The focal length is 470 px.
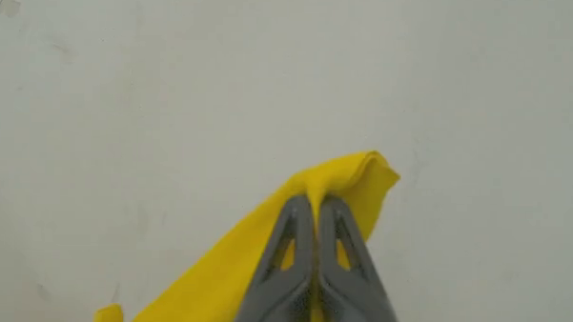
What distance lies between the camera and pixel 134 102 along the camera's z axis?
1.242ft

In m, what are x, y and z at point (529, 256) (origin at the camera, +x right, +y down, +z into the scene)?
(0.216, 0.086, 0.406)

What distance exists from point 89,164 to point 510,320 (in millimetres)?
396

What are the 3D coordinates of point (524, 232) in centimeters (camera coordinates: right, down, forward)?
(20.9, 6.3, 40.0)

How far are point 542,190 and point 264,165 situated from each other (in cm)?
23.8

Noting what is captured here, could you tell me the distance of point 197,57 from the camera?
14.63 inches

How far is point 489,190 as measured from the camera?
390mm

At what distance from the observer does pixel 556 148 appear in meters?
0.382

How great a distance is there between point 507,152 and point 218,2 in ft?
0.874

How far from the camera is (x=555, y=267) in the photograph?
1.342 ft

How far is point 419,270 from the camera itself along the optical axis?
1.347ft

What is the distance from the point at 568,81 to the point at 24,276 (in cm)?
48.6

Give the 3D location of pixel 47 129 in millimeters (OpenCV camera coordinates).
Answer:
(-189, -25, 384)

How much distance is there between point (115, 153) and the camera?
38.8 centimetres

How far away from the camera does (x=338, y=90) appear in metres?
0.378

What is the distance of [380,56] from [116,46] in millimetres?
207

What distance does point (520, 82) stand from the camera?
37.3cm

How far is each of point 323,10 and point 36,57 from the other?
22.5cm
